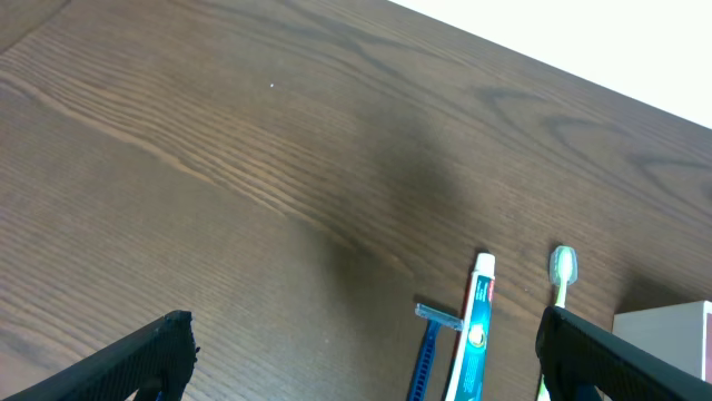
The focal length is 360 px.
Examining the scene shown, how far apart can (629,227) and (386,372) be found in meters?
0.310

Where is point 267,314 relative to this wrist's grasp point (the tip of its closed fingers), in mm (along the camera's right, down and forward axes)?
(-80, 66, 223)

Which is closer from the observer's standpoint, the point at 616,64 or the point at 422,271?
the point at 422,271

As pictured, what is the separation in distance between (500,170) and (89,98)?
18.09 inches

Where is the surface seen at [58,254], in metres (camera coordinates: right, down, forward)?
(-0.269, 0.048, 0.320)

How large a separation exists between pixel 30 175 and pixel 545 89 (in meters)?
0.586

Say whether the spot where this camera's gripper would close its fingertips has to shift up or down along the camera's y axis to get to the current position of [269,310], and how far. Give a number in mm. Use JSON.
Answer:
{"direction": "down", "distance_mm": 63}

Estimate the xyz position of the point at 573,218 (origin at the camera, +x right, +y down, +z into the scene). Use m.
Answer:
(0.234, 0.019, 0.391)

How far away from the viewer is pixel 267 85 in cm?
42.2

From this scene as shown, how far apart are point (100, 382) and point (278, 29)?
1.553 feet

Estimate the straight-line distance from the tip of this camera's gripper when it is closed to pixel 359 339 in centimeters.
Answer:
23.9

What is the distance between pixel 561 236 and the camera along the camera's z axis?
1.248 ft

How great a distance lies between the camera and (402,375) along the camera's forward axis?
0.309 metres

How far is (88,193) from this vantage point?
34.6cm

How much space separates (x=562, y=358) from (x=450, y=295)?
0.266 m

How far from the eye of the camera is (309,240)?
0.350 m

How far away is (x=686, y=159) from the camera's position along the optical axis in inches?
17.42

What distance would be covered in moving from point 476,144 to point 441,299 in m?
0.186

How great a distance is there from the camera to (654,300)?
362 millimetres

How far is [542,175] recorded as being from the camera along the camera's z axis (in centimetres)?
41.0

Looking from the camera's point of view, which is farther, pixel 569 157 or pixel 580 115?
pixel 580 115

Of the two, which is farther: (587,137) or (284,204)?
(587,137)

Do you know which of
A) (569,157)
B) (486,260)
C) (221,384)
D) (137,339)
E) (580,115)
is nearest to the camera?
(137,339)

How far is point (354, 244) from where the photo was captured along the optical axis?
0.353 metres

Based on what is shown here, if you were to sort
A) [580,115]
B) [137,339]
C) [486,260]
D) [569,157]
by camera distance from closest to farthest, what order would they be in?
[137,339] < [486,260] < [569,157] < [580,115]

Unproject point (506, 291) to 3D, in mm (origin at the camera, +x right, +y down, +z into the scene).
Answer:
(144, 87, 350)

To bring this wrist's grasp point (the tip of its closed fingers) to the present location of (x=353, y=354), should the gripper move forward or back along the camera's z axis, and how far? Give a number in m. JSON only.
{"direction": "forward", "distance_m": 0.217}
